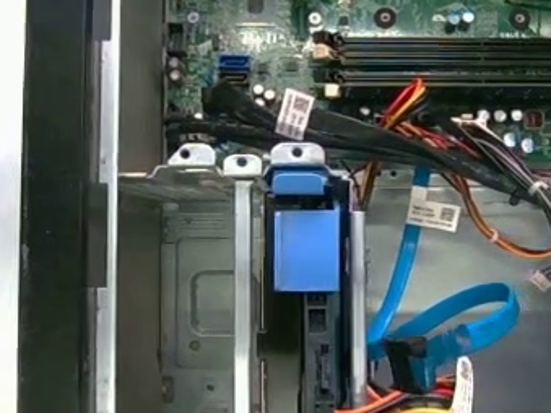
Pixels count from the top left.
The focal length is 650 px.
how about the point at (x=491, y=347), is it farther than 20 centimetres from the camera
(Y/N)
Y

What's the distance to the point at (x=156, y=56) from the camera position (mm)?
The camera is 336 millimetres from the point at (x=156, y=56).

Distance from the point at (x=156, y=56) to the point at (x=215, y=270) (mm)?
About 120 millimetres, straight-line.

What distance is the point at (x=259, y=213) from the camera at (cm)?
The point at (x=259, y=213) sits about 22.0 centimetres away.

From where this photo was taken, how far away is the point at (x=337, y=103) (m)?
About 0.346 metres from the camera.

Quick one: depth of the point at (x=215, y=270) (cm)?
36.7 centimetres.

